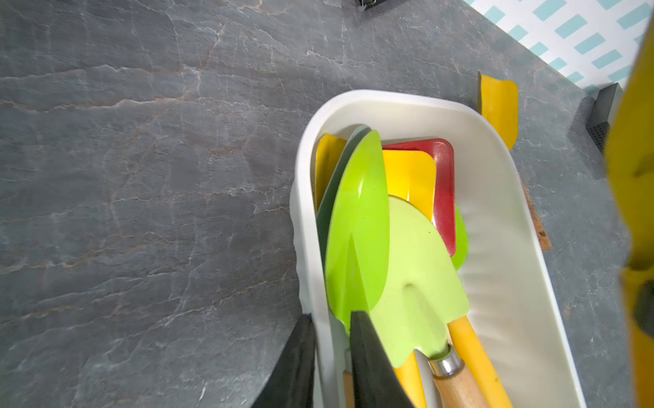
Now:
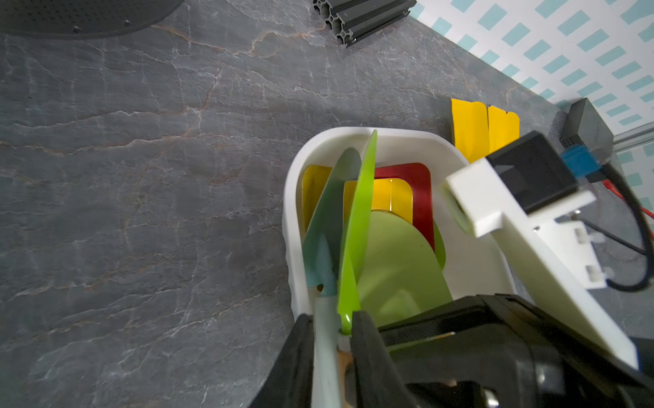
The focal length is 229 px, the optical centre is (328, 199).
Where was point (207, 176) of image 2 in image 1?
[207, 147]
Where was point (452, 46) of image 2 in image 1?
[479, 17]
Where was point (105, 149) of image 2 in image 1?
[87, 109]
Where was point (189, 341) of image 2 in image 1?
[186, 331]
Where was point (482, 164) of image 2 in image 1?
moved
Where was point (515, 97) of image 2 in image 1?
[543, 78]
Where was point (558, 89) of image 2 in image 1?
[587, 73]
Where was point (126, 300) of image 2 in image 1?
[113, 283]
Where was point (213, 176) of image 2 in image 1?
[213, 146]
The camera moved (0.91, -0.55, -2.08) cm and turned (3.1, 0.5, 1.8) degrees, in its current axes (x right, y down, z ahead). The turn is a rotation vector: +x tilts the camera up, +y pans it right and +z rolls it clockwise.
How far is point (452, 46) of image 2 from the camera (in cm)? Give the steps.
Match in image 1: (479, 17)
Lens distortion: small, but non-square pixels can throw off triangulation
Estimated depth ≈ 37.4 cm
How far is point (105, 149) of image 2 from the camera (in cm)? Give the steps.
Match in image 1: (87, 109)
Lens distortion: small
With the camera's turn undone = (87, 109) rotated by (-3.1, -0.5, -1.8) degrees = (85, 130)
Shift in x = 85 - 105 = -20 px
Pixels from centre = 85 - 328 = -243 px
Depth = (focal length × move right - pixels from centre × move ahead) / shift = (229 × 0.91 - (-243) × (-2.08)) / (-20) = (208.39 - 505.44) / (-20) = -297.05 / (-20) = 14.9 cm
